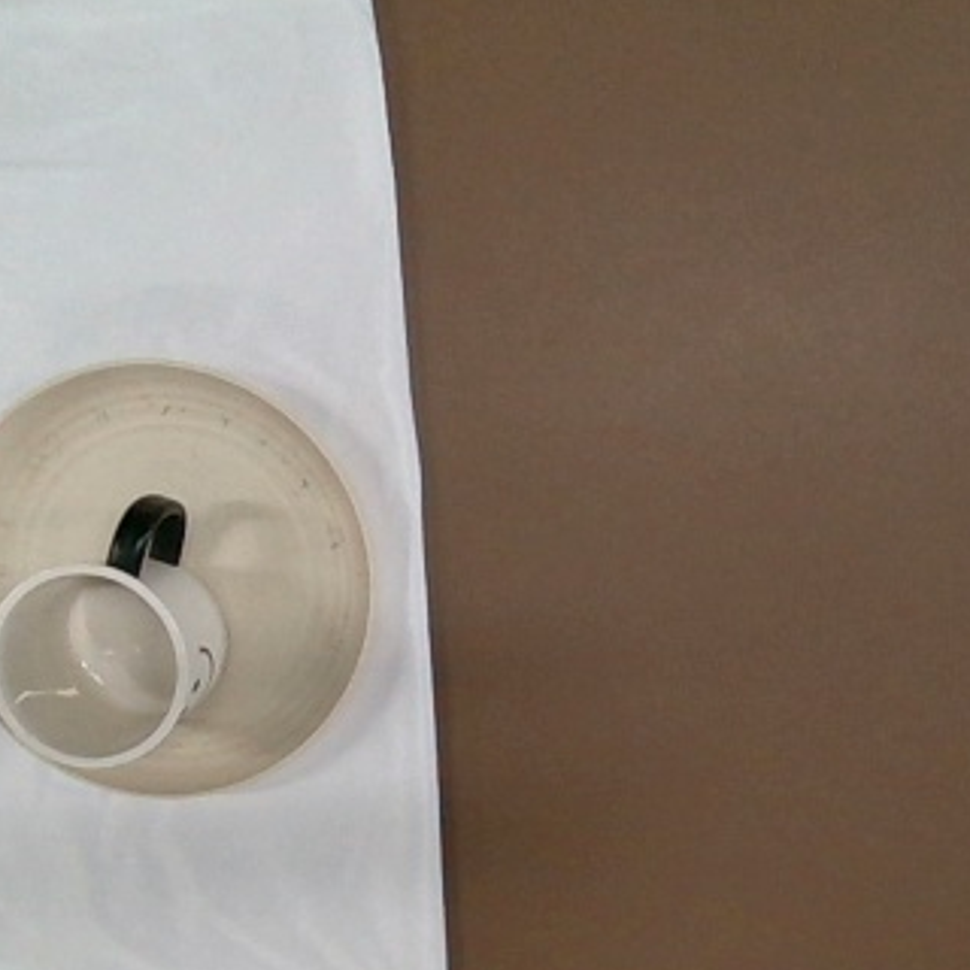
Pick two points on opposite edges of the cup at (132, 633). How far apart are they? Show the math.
Physical span ≈ 11.7 cm
Edge pixels: (7, 722), (202, 584)
Span in the image = √((202 - 7)² + (722 - 584)²) = 239 px
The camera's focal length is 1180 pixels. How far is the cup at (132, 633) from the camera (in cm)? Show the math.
Depth = focal length · physical span / span in the image = 1180 · 11.7 / 239 = 57.8 cm
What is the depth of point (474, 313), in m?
0.613
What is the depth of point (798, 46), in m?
0.588
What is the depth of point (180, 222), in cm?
60.5
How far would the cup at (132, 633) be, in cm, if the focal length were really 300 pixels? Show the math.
Depth = focal length · physical span / span in the image = 300 · 11.7 / 239 = 14.7 cm
